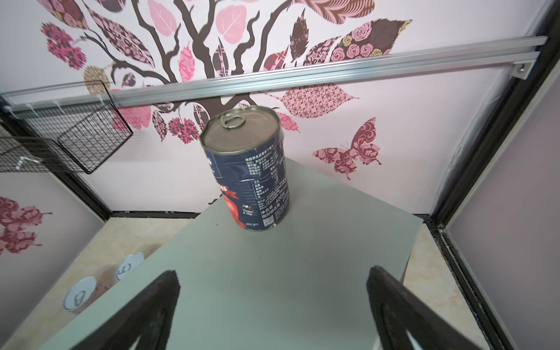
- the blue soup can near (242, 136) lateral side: Left.
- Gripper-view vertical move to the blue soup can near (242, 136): Up.
